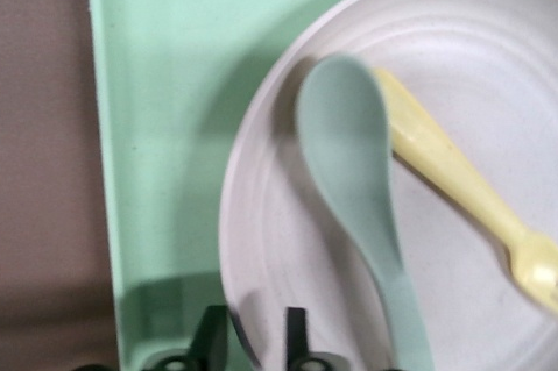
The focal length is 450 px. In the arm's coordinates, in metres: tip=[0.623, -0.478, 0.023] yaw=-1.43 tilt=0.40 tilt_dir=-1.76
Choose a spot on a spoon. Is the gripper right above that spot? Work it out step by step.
Spoon: at (358, 164)
Spot straight below the gripper: (256, 351)
Error right in the picture ≈ 0.037 m
Error up in the picture ≈ 0.067 m
Picture right, in the arm's axes = (cos(yaw), sin(yaw)) = (cos(-1.43), sin(-1.43)) = (0.140, -0.990)
Picture up, in the arm's axes = (-sin(yaw), cos(yaw)) = (0.990, 0.140)
Move = error right · picture right + error up · picture up = 0.037 · (0.140, -0.990) + 0.067 · (0.990, 0.140) = (0.072, -0.027) m
Target = tip + move = (0.623, -0.478) + (0.072, -0.027) = (0.695, -0.505) m
Length of the move = √(0.072² + (-0.027)²) = 0.077 m
Lined up (within 0.02 m)? 0.077 ≥ 0.02, so no
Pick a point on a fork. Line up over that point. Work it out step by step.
Fork: at (467, 194)
Spot straight below the gripper: (256, 351)
Error right in the picture ≈ 0.092 m
Error up in the picture ≈ 0.049 m
Picture right, in the arm's axes = (cos(yaw), sin(yaw)) = (cos(-1.43), sin(-1.43)) = (0.140, -0.990)
Picture up, in the arm's axes = (-sin(yaw), cos(yaw)) = (0.990, 0.140)
Move = error right · picture right + error up · picture up = 0.092 · (0.140, -0.990) + 0.049 · (0.990, 0.140) = (0.061, -0.084) m
Target = tip + move = (0.623, -0.478) + (0.061, -0.084) = (0.684, -0.562) m
Length of the move = √(0.061² + (-0.084)²) = 0.104 m
Lined up before the move (within 0.02 m)? 0.104 ≥ 0.02, so no
